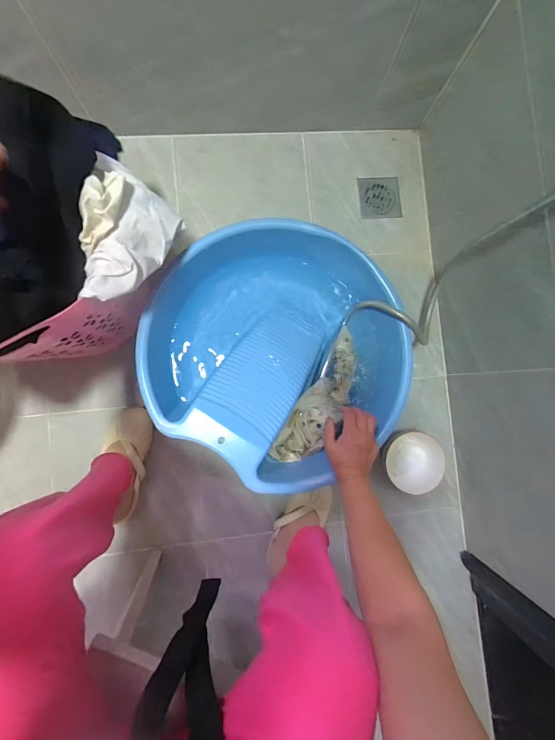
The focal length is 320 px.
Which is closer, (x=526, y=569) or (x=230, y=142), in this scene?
(x=526, y=569)

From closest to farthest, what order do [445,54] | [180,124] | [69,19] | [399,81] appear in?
[69,19] < [445,54] < [399,81] < [180,124]

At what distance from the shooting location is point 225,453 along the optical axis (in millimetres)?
540

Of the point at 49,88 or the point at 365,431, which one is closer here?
the point at 365,431

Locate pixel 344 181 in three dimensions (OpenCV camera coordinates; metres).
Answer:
(0.163, -0.458, 0.771)

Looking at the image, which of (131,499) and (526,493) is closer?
(526,493)

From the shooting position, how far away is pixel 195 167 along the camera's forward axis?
2.413ft

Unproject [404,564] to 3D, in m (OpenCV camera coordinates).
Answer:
(0.152, 0.233, 0.379)

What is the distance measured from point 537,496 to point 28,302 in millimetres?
783

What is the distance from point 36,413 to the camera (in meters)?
0.68

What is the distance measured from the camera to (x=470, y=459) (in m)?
0.69

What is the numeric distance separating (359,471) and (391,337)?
26.5cm

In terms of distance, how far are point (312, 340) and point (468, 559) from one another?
0.62m

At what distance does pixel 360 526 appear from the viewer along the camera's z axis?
441 mm

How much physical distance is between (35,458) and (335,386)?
65.5 cm

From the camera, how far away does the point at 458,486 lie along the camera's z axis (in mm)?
737

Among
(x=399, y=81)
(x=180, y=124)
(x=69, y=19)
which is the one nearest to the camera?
(x=69, y=19)

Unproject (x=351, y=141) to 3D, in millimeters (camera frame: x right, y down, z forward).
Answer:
(182, -562, 778)

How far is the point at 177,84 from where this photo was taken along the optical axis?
64.8cm

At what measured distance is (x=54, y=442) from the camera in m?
0.68

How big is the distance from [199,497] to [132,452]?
18.0cm

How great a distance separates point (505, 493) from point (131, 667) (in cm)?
68.0

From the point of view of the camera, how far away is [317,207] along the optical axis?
770 mm
